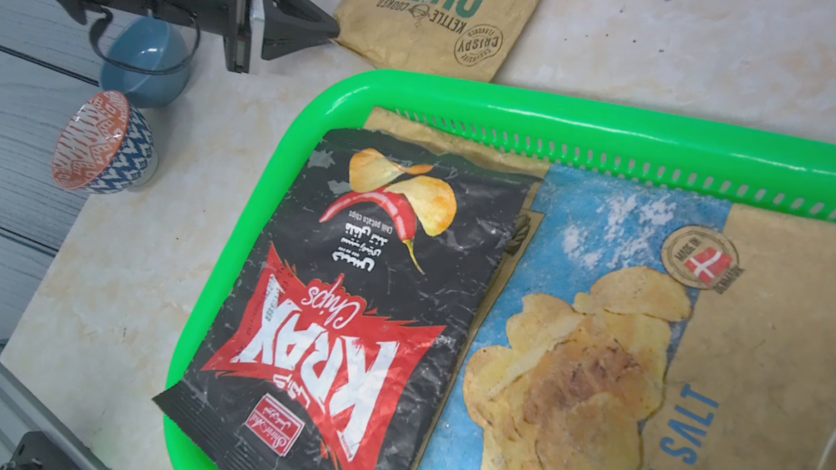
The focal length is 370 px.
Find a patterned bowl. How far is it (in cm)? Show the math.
Pixel: (105, 158)
Edge pixels: (52, 159), (149, 129)
Span in the image = √((149 - 52)² + (159 - 129)²) = 102 px
True span ≈ 11.9 cm
Distance from the camera = focal length × true span / span in the image = 370 × 11.9 / 102 = 43.2 cm
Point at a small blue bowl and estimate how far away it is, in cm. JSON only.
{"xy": [150, 45], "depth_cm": 47.4}
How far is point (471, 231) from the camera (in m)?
0.183
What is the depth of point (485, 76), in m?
0.326
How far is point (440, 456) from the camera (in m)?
0.173
